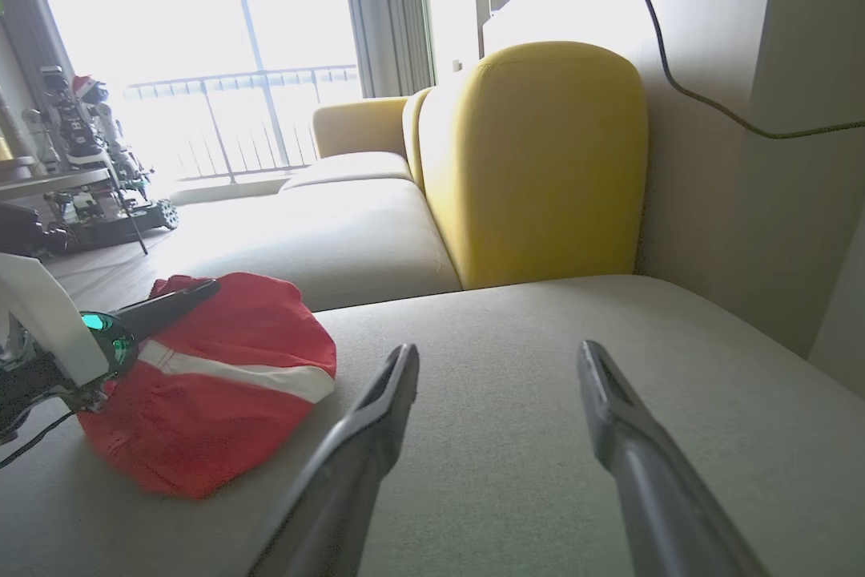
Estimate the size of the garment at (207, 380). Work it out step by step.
True size ≈ 12.3 cm
Edges: (158, 333), (278, 447)
Size in pixels = √((278 - 158)² + (447 - 333)²) = 166 px
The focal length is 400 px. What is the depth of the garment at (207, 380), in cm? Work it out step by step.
Depth = focal length × true size / size in pixels = 400 × 12.3 / 166 = 29.6 cm
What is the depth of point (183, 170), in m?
3.487
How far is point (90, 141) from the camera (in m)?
2.198
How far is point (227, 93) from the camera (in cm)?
332.7
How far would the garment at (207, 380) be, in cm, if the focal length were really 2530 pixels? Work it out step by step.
Depth = focal length × true size / size in pixels = 2530 × 12.3 / 166 = 187.5 cm
